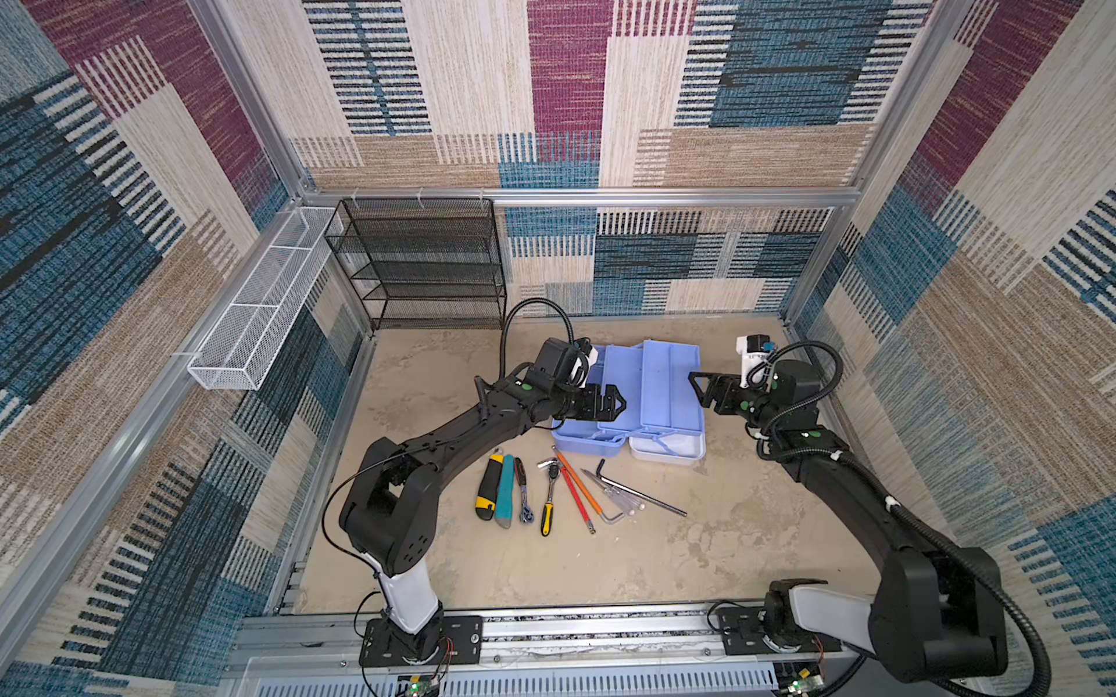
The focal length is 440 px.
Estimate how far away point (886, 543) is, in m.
0.464
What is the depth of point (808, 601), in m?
0.618
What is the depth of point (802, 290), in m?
1.194
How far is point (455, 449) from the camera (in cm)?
52.4
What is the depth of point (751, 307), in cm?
126.3
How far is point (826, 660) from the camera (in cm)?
72.5
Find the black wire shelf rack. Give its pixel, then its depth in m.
(416, 262), 1.124 m
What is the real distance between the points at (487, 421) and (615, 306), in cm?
76.0
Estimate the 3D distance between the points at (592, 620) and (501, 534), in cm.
22.4
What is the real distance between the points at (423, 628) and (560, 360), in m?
0.437
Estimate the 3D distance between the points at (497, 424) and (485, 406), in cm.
3.0
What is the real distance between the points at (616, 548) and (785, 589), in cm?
30.3
